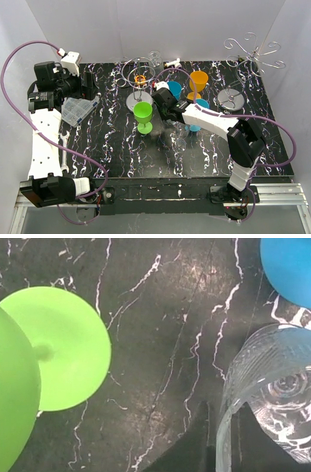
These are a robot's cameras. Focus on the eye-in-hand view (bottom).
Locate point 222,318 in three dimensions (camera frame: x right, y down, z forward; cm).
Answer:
(4.2, -2.3, 23.0)

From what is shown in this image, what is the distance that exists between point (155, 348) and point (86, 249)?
0.070m

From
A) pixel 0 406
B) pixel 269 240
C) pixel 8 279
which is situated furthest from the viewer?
pixel 8 279

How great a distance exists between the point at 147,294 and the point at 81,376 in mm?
63

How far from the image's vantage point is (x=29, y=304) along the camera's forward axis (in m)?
0.237

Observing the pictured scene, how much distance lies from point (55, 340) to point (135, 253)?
2.76 inches

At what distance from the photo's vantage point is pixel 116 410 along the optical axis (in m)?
0.243

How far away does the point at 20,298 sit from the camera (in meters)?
0.238

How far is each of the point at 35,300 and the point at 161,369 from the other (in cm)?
8.3

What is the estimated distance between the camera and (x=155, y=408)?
0.790 ft

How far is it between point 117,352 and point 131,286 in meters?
0.041

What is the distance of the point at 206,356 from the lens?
0.234 m

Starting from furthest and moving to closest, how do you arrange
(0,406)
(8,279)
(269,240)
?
(8,279) → (269,240) → (0,406)

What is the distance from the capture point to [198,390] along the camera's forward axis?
0.776ft

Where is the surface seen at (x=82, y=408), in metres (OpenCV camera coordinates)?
(-0.044, 0.033, 0.245)

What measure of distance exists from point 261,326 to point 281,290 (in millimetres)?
26

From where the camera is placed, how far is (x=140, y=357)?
23.8cm

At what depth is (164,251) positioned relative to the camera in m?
0.228

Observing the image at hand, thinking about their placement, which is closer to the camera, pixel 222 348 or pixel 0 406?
pixel 0 406

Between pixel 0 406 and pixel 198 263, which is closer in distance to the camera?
pixel 0 406

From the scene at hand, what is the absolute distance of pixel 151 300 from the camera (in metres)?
0.233

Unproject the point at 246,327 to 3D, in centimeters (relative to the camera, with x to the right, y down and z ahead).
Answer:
(5.7, -1.7, 22.9)

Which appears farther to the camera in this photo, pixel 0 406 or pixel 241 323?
pixel 241 323
